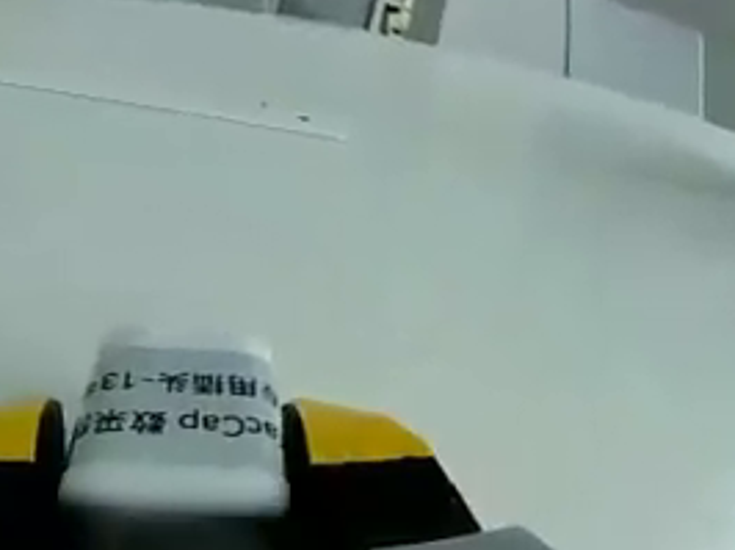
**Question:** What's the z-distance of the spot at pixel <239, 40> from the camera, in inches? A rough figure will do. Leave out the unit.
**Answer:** 23

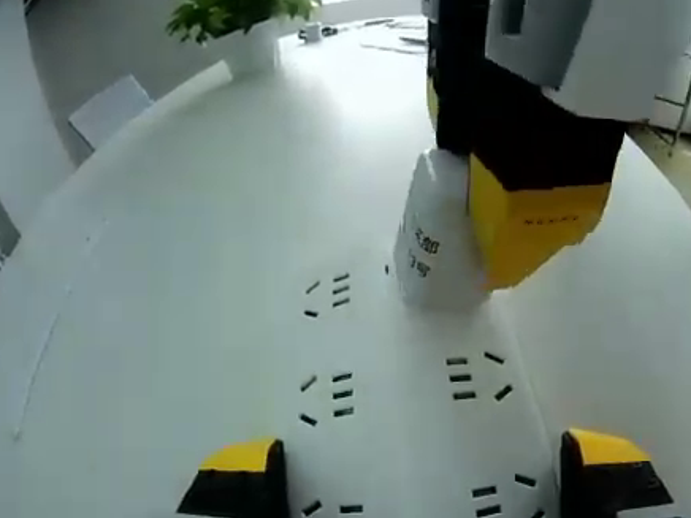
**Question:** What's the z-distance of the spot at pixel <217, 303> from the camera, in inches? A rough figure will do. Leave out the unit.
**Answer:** 8

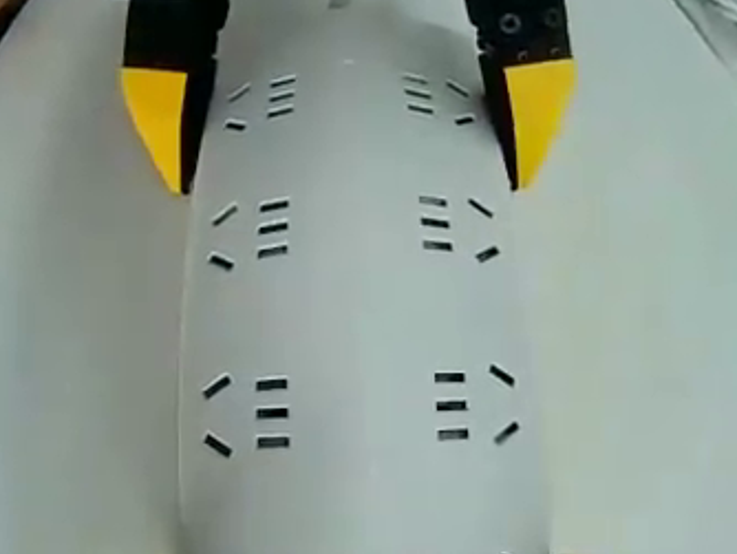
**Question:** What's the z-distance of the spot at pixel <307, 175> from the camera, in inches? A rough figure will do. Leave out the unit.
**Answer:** 5

